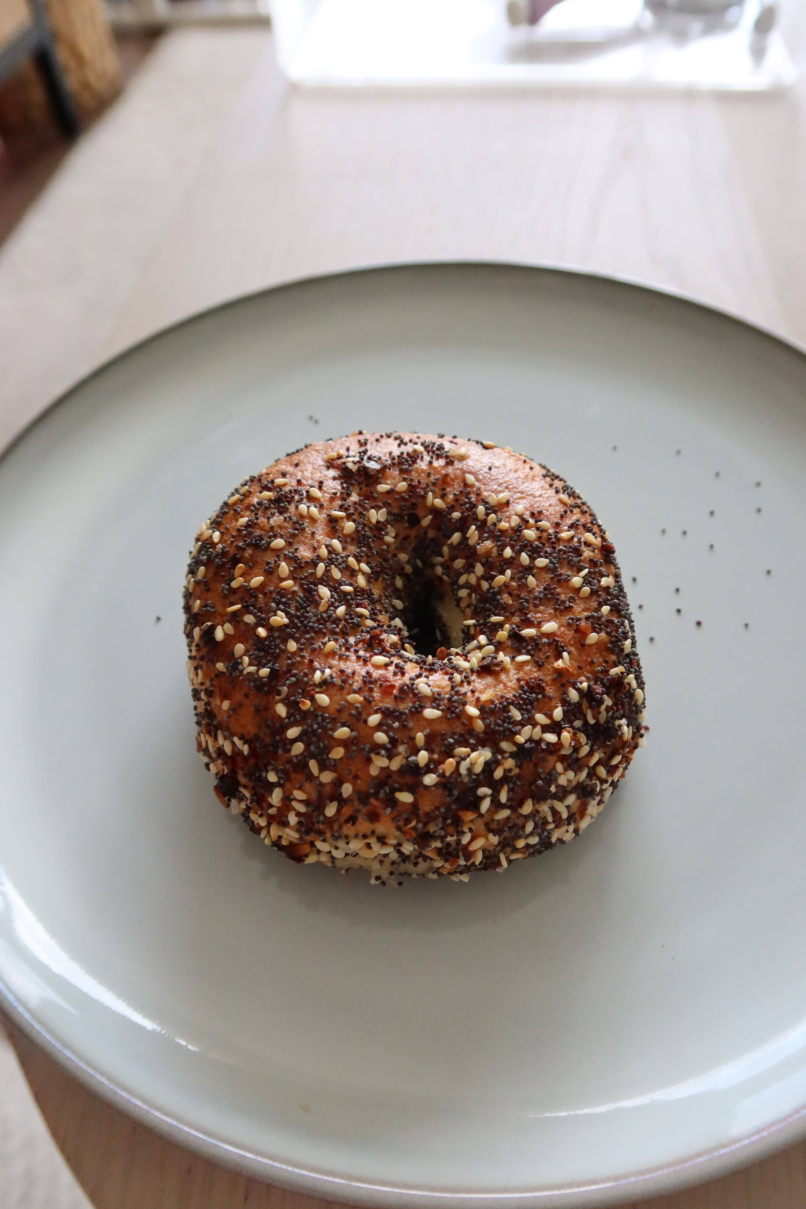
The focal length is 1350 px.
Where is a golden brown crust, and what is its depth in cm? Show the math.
Position in the image: (392, 701)
Edges: (200, 542), (624, 770)
Apparent span = sqrt((624 - 200)^2 + (770 - 542)^2) = 481 px
Real span: about 10.2 cm
Distance from the camera = focal length * real span / apparent span = 1350 * 10.2 / 481 = 28.6 cm
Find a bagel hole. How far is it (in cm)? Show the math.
Position in the image: (433, 618)
Edges: (427, 579), (435, 653)
Apparent span = sqrt((435 - 427)^2 + (653 - 579)^2) = 74 px
Real span: about 1.8 cm
Distance from the camera = focal length * real span / apparent span = 1350 * 1.8 / 74 = 32.8 cm
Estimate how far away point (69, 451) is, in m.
0.36
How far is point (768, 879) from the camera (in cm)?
28.7
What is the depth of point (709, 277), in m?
0.43
